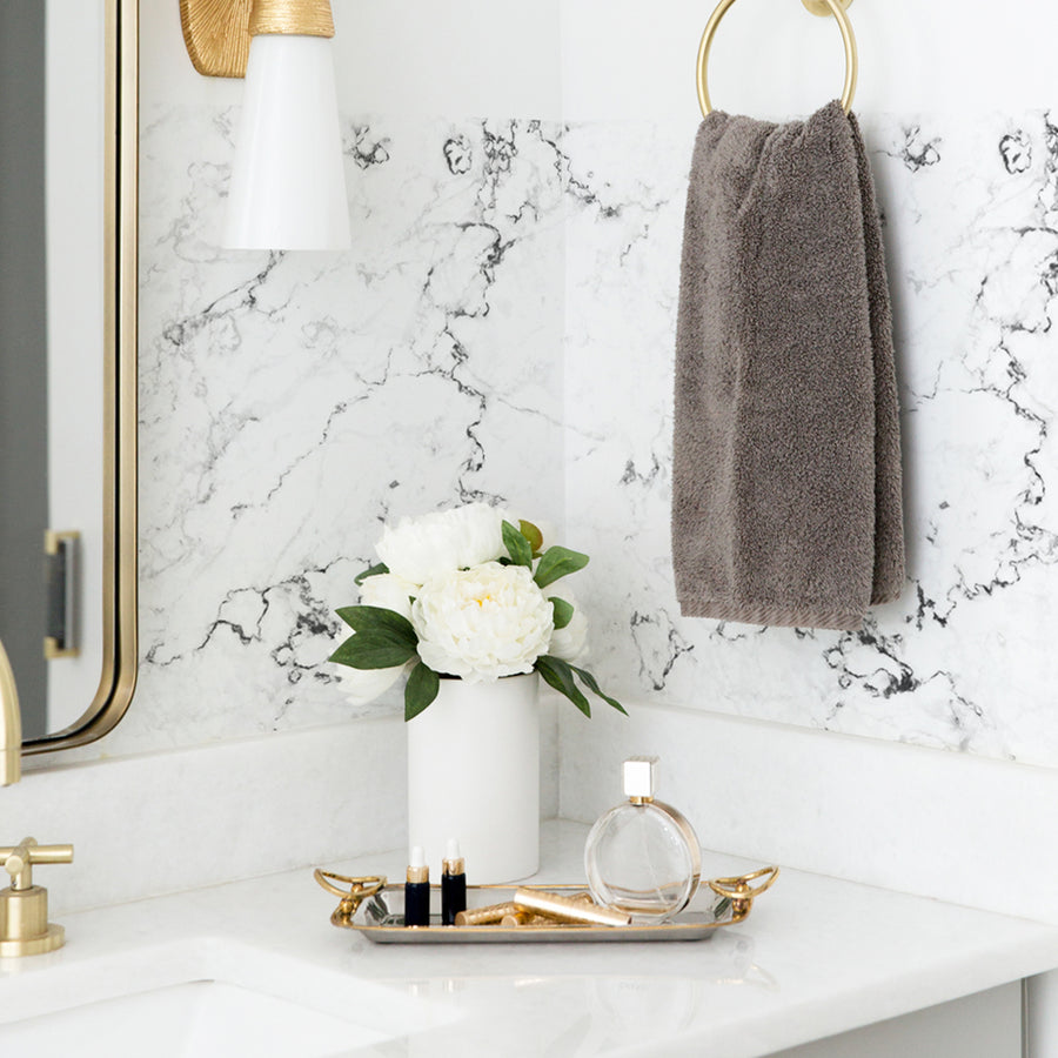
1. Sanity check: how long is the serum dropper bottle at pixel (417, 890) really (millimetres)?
54 millimetres
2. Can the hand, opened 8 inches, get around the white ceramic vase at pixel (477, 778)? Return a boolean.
True
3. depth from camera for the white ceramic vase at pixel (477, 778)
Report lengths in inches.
69.4 inches
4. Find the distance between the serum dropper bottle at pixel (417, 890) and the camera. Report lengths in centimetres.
163.2 centimetres
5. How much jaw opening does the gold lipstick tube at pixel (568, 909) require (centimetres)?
1.6 centimetres
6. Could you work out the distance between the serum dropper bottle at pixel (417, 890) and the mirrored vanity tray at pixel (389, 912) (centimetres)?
3.8 centimetres
